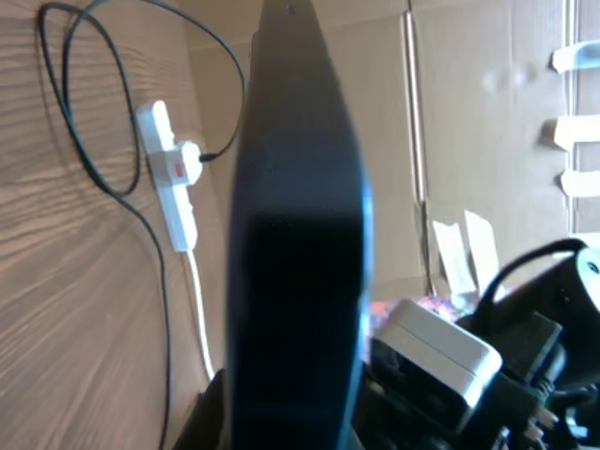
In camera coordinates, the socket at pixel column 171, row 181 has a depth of 58.7 cm.
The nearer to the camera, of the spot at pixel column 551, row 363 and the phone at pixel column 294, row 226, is the phone at pixel column 294, row 226.
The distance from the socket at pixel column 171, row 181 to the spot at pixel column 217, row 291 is 35.3 cm.
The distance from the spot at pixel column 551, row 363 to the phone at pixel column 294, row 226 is 23.2 cm.
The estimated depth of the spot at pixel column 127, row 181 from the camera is 50.4 cm.
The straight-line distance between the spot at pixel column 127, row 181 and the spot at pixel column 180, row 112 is 32.0 cm.
